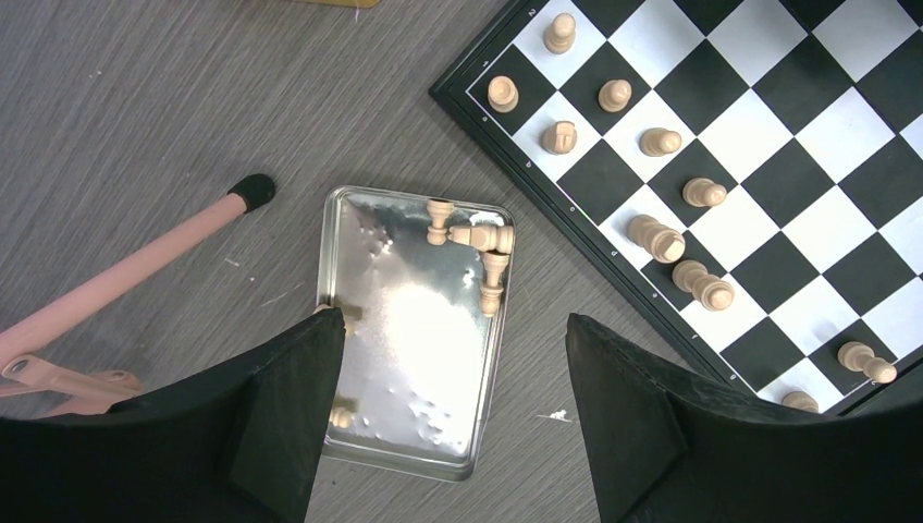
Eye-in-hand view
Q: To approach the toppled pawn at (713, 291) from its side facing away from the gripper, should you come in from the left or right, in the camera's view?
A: right
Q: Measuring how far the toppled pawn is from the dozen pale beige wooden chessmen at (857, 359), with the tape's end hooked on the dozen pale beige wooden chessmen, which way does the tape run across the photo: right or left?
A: left
